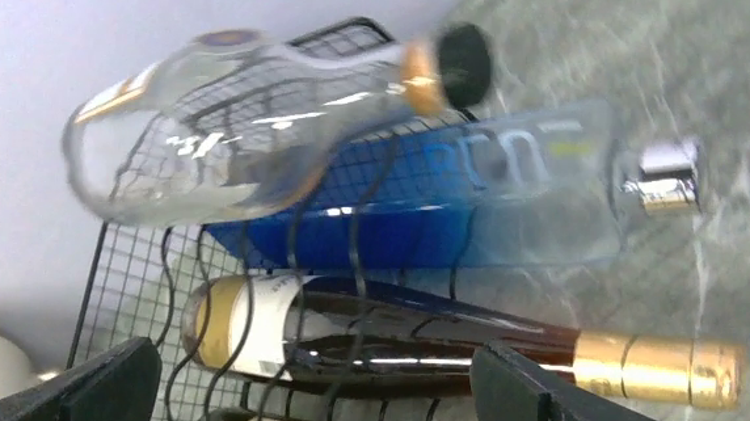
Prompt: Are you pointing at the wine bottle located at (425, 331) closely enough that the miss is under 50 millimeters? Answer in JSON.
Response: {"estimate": false}

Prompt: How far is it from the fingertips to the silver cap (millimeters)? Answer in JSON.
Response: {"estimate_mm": 178}

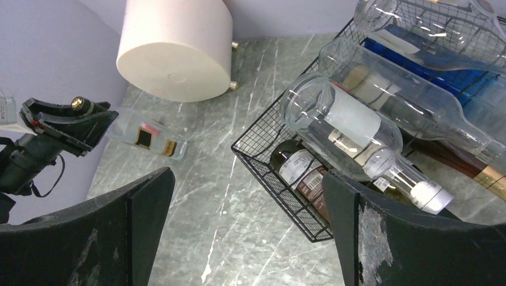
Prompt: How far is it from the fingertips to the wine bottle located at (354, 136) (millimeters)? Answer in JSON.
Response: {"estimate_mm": 216}

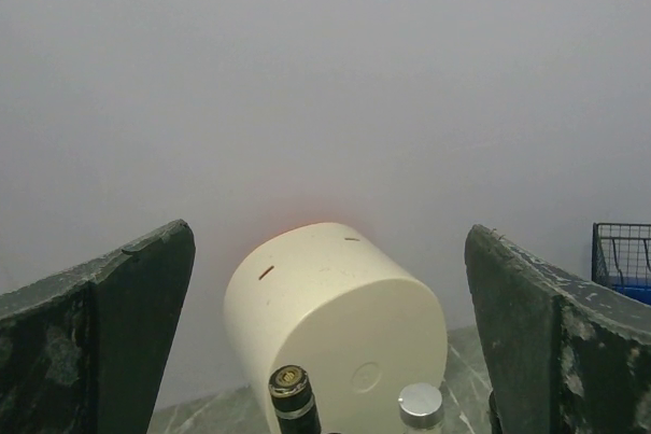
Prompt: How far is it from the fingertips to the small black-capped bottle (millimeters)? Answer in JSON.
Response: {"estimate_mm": 212}

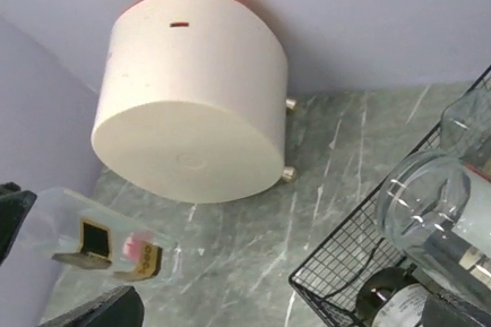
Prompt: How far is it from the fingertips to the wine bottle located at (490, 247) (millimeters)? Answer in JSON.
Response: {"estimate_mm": 262}

